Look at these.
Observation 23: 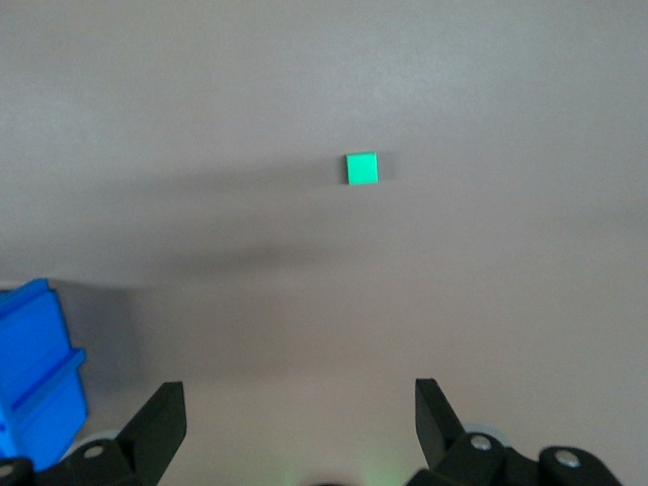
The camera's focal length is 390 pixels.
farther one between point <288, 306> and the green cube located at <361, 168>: Point <288, 306>.
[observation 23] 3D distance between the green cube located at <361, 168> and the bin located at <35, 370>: 49.6 centimeters.
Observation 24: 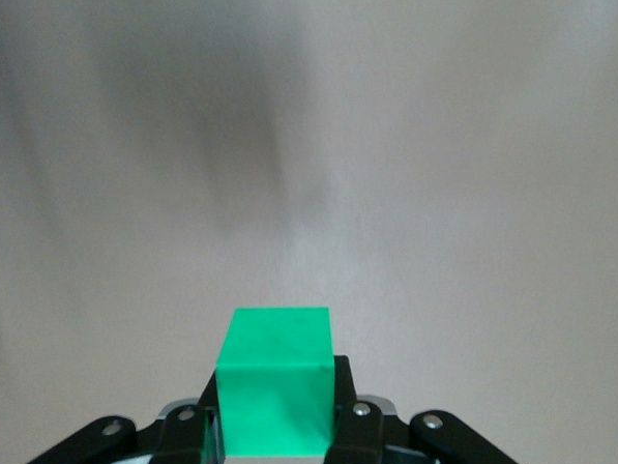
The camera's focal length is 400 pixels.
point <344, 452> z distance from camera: 9.1 centimeters.
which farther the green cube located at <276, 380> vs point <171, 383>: Point <171, 383>.
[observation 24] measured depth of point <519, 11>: 28.7 centimeters.
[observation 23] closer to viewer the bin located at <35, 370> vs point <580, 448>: The bin located at <35, 370>.
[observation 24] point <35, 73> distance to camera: 27.8 centimeters.
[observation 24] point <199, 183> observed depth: 29.9 centimeters.
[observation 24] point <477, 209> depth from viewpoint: 31.3 centimeters.
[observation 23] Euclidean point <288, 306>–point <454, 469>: 47.8 centimeters.
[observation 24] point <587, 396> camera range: 35.0 centimeters.
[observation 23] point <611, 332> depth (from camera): 56.8 centimeters.
